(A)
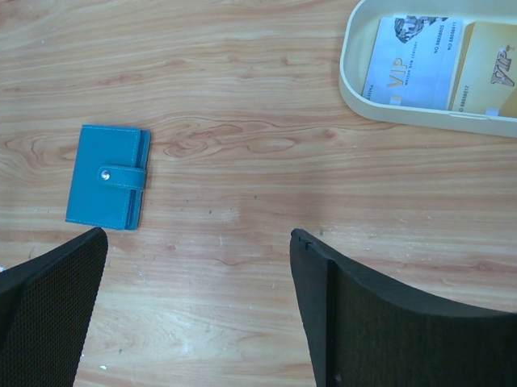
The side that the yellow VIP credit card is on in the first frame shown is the right.
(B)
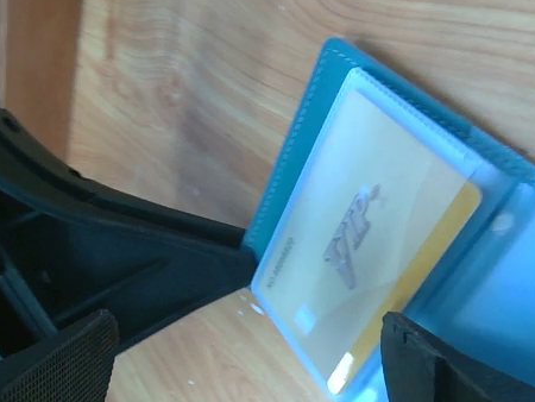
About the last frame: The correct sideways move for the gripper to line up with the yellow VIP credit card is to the right.
